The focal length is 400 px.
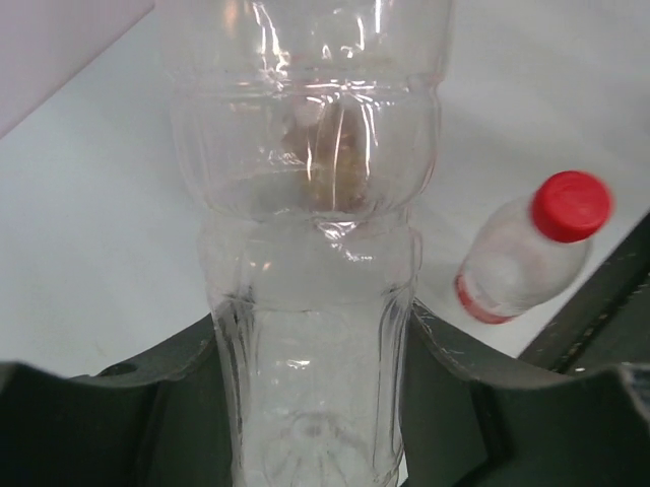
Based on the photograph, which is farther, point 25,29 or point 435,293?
point 25,29

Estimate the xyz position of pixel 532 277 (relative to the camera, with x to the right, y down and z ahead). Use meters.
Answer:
(0.116, 0.018, 0.224)

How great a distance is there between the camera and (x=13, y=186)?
550 millimetres

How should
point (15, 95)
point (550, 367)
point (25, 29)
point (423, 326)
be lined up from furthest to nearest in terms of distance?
point (15, 95), point (25, 29), point (550, 367), point (423, 326)

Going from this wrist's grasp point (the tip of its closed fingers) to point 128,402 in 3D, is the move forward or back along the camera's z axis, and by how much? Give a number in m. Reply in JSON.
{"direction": "back", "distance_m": 0.095}

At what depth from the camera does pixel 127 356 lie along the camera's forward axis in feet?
1.440

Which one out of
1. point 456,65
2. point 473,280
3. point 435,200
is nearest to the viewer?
point 473,280

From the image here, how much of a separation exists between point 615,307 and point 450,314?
14.8 centimetres

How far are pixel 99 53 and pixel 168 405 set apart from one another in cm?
71.0

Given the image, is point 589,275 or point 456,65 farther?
point 456,65

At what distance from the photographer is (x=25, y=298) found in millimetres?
487

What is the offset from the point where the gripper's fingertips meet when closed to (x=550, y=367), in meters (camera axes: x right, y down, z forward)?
(0.205, 0.093, 0.210)

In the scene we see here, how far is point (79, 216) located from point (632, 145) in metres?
0.653

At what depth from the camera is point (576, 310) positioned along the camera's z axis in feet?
1.212

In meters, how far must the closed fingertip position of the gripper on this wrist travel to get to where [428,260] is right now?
0.281

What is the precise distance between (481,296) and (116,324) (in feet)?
1.302

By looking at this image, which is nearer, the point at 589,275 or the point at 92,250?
the point at 589,275

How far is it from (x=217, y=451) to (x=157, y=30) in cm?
67.4

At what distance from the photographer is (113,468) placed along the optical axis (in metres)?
0.057

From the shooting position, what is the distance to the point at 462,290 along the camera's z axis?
325 mm

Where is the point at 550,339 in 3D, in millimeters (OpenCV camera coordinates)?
(207, 86, 366)

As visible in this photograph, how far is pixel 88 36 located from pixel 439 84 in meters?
0.515

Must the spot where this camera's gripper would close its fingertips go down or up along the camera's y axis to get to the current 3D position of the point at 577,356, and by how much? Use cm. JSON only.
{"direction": "down", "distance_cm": 8.2}

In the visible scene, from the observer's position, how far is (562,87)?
443mm

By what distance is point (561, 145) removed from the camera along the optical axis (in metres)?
0.423

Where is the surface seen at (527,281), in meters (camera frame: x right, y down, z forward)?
(0.115, 0.020, 0.228)

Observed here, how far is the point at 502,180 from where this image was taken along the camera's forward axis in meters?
0.422
